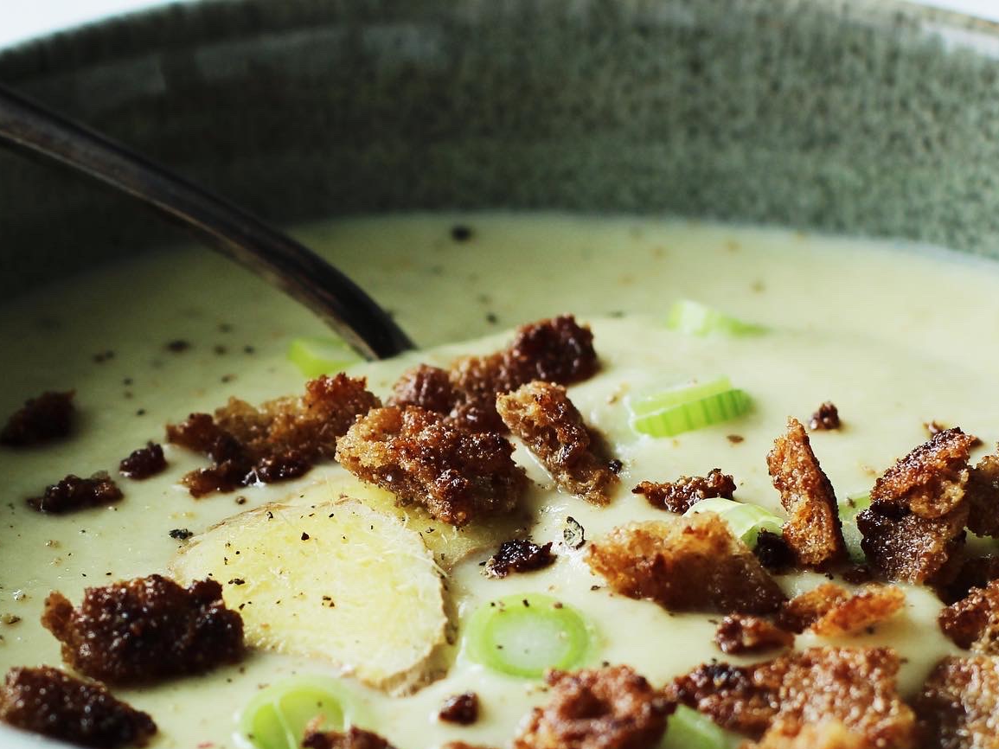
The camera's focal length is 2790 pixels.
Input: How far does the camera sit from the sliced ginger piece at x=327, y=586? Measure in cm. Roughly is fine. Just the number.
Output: 31
